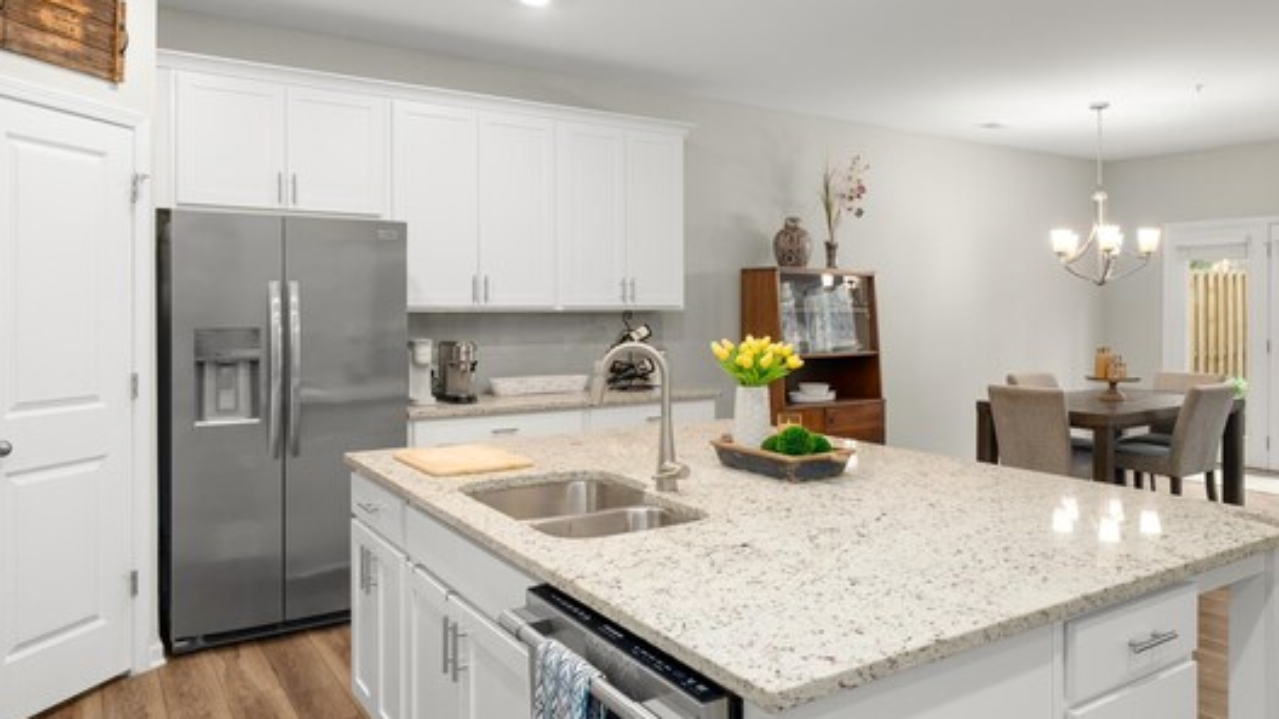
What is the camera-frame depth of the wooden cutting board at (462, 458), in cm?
255.8
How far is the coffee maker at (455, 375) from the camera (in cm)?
442.6
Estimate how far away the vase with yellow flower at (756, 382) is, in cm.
251.2
